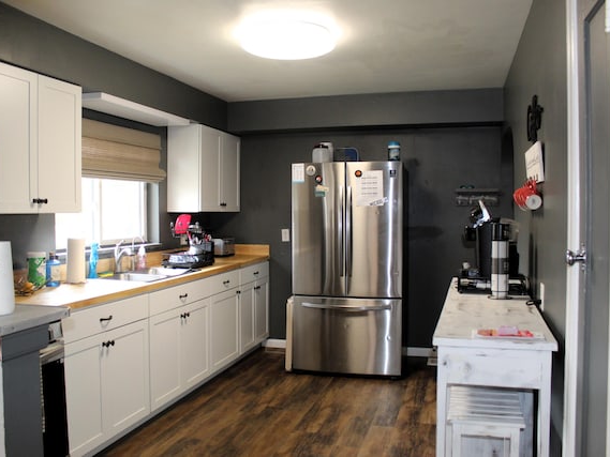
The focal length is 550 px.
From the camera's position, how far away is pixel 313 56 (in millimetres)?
3310

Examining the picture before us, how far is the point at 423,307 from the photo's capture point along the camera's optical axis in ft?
16.2

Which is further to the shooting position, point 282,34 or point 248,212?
point 248,212

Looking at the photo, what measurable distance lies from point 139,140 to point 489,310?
284cm

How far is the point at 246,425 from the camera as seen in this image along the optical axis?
133 inches

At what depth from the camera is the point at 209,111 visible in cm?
467

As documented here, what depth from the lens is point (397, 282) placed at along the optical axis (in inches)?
169

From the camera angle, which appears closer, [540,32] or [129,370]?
[540,32]

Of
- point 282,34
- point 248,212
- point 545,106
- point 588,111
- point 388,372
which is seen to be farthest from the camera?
point 248,212

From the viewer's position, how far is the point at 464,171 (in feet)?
15.8

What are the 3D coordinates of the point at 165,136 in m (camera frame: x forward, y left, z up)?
(4.54, 1.15, 0.76)

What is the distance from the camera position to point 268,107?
4.94 meters

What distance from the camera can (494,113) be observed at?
450 centimetres

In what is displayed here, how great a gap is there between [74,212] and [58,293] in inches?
18.8

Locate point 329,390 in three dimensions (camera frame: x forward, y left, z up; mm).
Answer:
(4082, -181, -1192)

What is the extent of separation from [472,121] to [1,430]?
3990mm

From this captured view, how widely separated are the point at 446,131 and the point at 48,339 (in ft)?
12.8

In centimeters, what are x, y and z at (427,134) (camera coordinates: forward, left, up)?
(491, -108, 83)

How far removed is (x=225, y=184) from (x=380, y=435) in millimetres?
2660

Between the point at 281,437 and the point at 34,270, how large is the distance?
168 cm

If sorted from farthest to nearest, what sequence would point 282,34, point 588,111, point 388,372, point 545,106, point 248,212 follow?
point 248,212, point 388,372, point 282,34, point 545,106, point 588,111

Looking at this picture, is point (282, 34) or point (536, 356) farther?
point (282, 34)

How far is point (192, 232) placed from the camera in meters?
4.52
